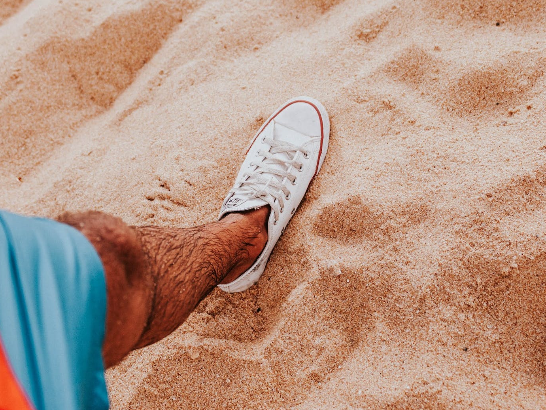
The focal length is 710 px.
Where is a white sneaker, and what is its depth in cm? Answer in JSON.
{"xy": [279, 174], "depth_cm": 88.6}
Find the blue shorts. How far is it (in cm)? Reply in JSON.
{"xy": [33, 309], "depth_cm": 59.9}
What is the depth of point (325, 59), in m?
0.967
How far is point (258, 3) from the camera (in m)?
1.036
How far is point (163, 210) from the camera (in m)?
0.922
